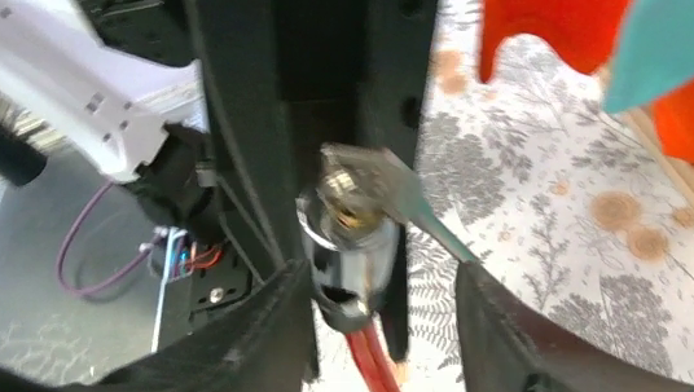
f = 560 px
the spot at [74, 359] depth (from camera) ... 63 cm
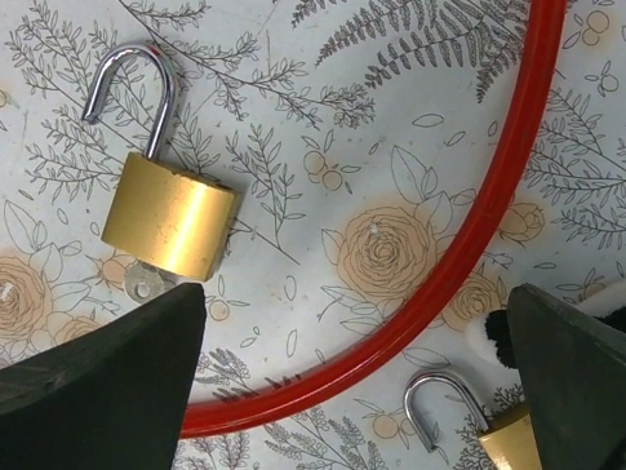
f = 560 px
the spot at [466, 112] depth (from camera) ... 22 cm
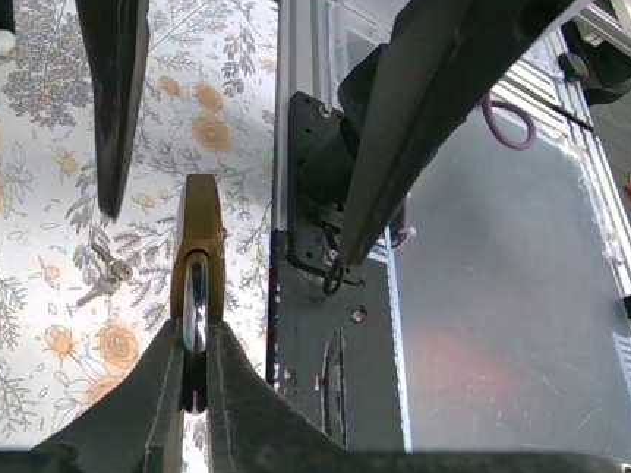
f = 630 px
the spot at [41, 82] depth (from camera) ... 46 cm
